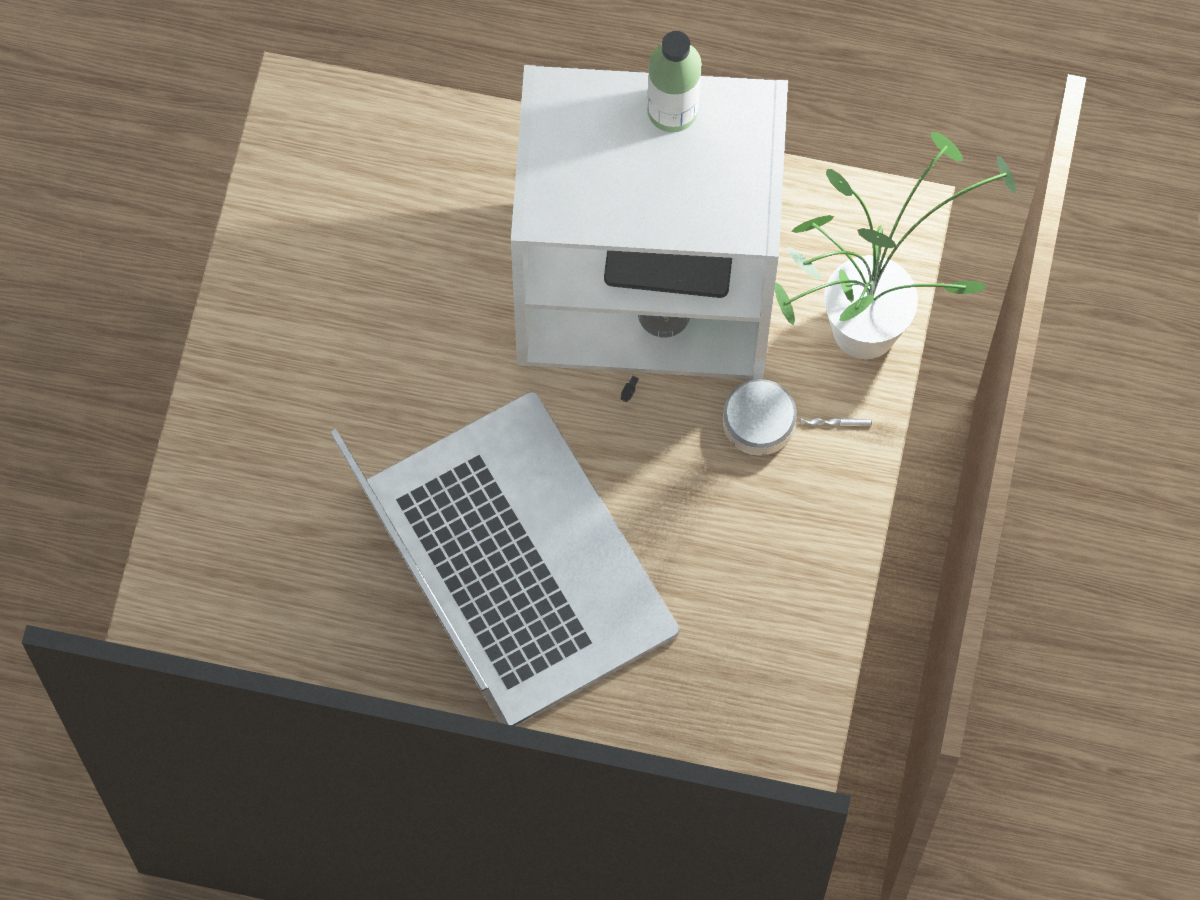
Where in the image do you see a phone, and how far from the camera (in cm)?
[669,273], 415.3 cm

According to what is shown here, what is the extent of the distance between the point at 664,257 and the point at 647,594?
1.277 feet

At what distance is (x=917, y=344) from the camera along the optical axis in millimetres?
4345

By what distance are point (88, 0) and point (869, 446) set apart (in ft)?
5.066

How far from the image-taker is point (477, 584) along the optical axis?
4.231 meters

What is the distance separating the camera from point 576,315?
4.343 m

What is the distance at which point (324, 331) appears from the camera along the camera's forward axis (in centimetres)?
434.8

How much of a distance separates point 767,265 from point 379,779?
70.6 cm

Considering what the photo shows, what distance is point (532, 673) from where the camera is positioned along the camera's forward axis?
419.6cm

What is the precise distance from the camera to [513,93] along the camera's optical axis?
5203mm

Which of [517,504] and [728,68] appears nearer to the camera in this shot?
[517,504]

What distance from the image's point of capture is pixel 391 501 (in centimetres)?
426.5

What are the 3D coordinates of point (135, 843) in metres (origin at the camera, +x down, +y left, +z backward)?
(0.496, 0.586, -4.655)

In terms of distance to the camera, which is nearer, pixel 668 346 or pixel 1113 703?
pixel 668 346

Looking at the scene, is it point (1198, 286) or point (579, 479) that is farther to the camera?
point (1198, 286)

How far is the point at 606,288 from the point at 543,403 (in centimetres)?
21.2

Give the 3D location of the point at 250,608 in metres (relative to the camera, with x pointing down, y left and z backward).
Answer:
(0.182, 0.401, -4.234)

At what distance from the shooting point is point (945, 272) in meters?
5.114
